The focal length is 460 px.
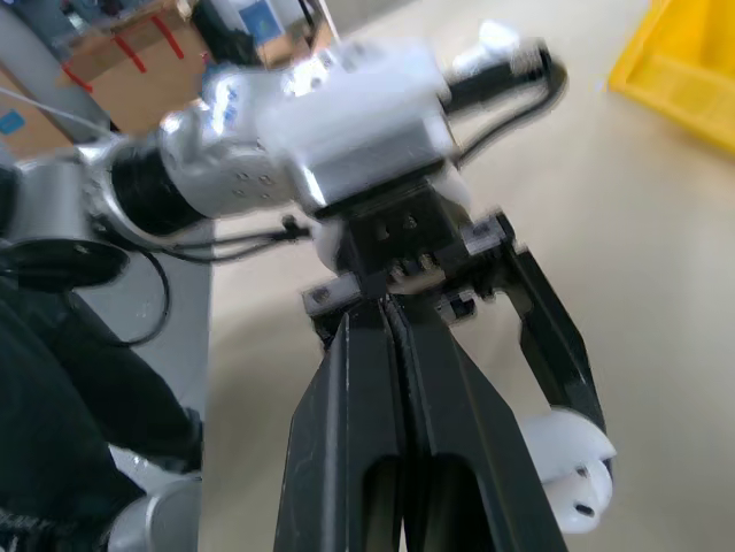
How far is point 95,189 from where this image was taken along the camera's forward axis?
0.248 metres

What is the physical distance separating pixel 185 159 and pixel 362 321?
176 mm

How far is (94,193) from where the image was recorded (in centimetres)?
24.9

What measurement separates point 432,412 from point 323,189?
0.260 feet

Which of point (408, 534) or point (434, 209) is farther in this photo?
point (434, 209)

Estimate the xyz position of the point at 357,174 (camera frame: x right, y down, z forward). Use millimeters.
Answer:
(-1, -28, 124)

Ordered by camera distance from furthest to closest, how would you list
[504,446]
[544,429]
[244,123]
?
[244,123], [544,429], [504,446]

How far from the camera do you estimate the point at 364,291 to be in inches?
5.43

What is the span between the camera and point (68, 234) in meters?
0.247

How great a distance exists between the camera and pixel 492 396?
0.218 ft

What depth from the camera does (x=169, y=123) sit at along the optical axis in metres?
0.227

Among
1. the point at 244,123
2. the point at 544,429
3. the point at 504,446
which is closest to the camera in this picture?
the point at 504,446

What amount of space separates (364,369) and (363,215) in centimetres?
8.2

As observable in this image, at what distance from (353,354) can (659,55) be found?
285 mm

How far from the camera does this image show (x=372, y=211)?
0.141m

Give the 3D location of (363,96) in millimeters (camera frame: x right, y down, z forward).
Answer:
(1, -47, 119)

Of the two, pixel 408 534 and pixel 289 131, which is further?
pixel 289 131

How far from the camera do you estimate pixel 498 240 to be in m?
0.142

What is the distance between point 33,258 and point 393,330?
0.828 ft

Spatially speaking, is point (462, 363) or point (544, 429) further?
point (544, 429)

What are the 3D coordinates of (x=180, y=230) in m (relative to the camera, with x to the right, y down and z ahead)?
(-0.103, -0.026, 0.258)

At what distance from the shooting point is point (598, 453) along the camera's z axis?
10.7 centimetres

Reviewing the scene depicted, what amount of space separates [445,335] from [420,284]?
0.228ft
